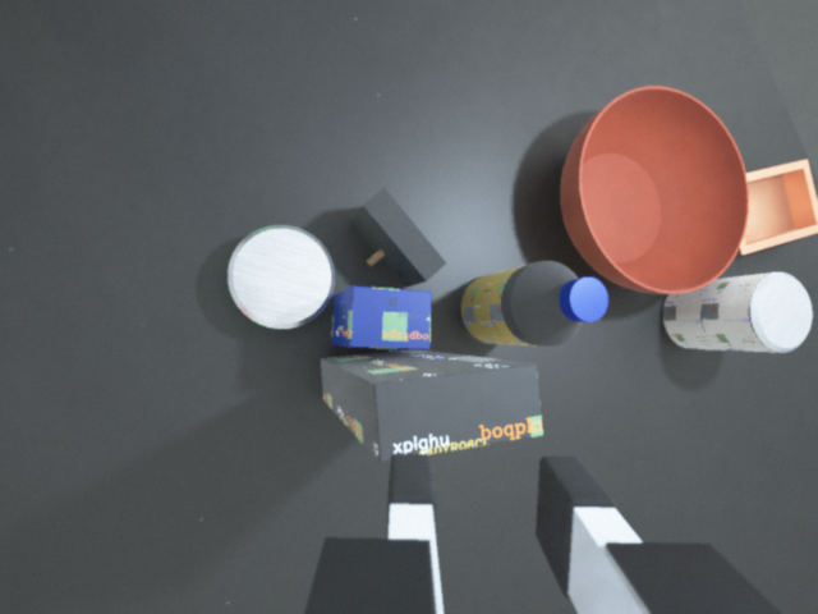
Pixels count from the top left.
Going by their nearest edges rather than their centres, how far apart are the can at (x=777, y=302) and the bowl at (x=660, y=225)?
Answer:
1.4cm
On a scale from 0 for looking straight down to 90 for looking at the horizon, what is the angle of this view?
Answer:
17°
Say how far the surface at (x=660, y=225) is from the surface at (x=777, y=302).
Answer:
14.3cm
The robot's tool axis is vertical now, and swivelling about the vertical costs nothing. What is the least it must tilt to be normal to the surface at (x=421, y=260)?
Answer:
1°
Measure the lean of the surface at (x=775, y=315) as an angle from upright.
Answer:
90°
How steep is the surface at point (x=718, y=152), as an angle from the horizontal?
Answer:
83°
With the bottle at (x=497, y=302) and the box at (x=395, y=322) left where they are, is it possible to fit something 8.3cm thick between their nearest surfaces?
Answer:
No
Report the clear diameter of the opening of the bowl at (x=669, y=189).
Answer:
19.1cm
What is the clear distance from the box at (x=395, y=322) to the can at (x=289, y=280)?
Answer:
0.5cm
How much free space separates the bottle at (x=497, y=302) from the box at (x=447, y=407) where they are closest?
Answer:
5.2cm
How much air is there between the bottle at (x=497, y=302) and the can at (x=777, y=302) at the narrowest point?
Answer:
17.6cm
